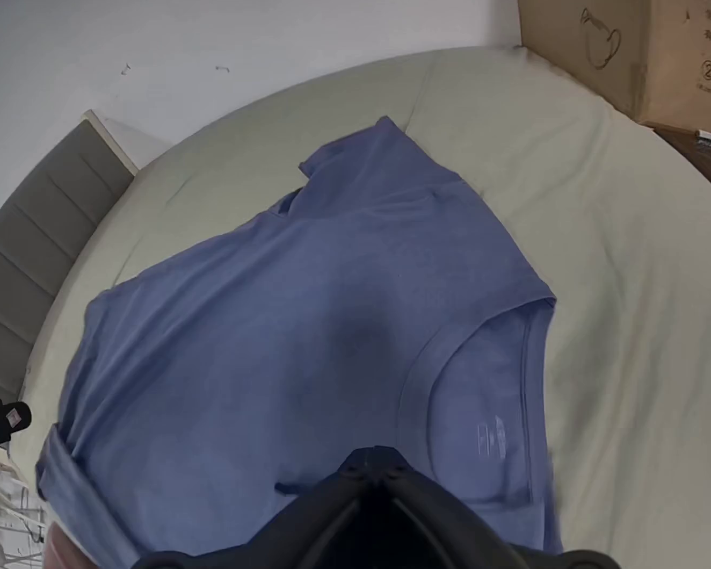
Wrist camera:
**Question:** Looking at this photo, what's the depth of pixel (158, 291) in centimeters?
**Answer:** 34.9 cm

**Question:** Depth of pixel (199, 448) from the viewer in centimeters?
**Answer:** 20.3 cm

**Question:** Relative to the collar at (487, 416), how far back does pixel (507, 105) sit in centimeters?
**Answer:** 23.0 cm

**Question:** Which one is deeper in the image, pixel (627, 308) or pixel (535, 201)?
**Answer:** pixel (535, 201)

